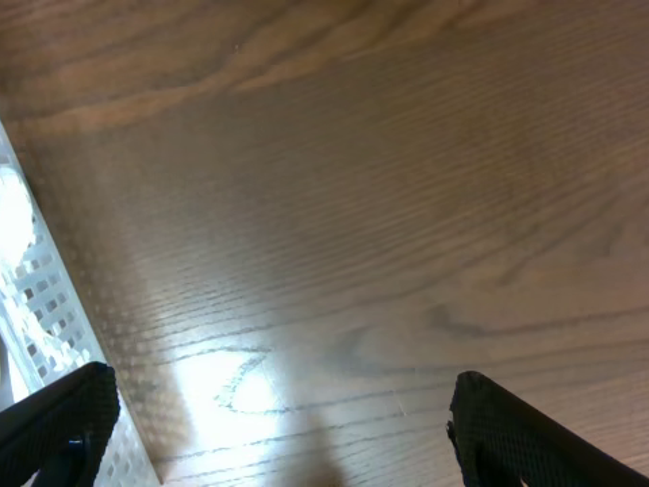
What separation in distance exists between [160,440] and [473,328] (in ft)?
0.819

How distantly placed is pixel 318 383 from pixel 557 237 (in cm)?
20.1

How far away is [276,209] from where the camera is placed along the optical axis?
299 millimetres

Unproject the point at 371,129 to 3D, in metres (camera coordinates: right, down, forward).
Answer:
(0.030, -0.076, 0.296)

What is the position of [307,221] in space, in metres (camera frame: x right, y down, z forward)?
(-0.012, -0.015, 0.303)

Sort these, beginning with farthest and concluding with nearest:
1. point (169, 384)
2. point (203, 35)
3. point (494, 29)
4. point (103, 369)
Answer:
point (169, 384) > point (494, 29) > point (203, 35) > point (103, 369)

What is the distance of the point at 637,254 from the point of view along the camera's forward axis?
0.336m

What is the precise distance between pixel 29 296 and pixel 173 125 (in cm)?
13.7

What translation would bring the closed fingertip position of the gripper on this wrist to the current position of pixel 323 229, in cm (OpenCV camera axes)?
(0.8, -4.4, 21.1)

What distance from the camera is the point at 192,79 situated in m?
0.276

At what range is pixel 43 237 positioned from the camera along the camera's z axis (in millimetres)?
272

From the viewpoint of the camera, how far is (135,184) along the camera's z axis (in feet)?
0.934

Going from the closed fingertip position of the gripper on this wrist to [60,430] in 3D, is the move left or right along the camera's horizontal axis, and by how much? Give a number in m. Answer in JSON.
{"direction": "left", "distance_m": 0.039}

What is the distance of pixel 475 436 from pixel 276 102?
0.240 m

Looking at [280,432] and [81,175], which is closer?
[81,175]

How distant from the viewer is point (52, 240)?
283 millimetres

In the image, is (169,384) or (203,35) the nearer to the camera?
(203,35)

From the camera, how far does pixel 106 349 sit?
30.4 centimetres

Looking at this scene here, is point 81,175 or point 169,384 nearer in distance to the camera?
point 81,175

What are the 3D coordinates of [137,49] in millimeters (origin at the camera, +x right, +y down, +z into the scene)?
(-120, -124, 268)

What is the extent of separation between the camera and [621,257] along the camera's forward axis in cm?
33.5

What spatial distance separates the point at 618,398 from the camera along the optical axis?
35.7 cm

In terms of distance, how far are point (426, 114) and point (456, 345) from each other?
16.7 cm

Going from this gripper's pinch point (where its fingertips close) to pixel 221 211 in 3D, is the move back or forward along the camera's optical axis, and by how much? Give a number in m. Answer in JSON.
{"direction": "forward", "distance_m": 0.200}

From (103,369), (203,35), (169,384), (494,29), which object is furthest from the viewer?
(169,384)

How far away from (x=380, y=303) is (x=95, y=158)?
22.1 cm

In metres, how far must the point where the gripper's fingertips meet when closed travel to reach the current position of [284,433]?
0.263
